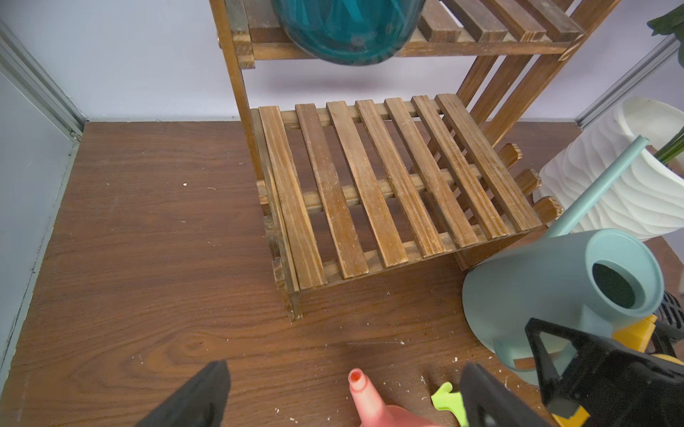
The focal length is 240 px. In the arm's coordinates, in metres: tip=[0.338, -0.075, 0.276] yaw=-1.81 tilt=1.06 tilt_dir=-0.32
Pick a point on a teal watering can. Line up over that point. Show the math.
Teal watering can: pixel (580, 280)
Where the gripper would land: (311, 381)
Gap right in the image: about 0.251 m
Gap up in the image: about 0.076 m
Image right, in the arm's axes = (cos(yaw), sin(yaw)) = (cos(-1.81), sin(-1.81)) = (-0.237, -0.972)
Image up, in the arm's axes = (-sin(yaw), cos(yaw)) = (0.972, -0.237)
Move = gap right * image right + gap up * image up = 0.251 * (-0.237, -0.972) + 0.076 * (0.972, -0.237) = (0.014, -0.262) m
Target = tip + move = (0.338, -0.075) + (0.014, -0.262) = (0.352, -0.337) m
Length of the move = sqrt(0.014^2 + (-0.262)^2) = 0.262 m
Lined up before moving (within 0.02 m)? 0.262 >= 0.02, so no
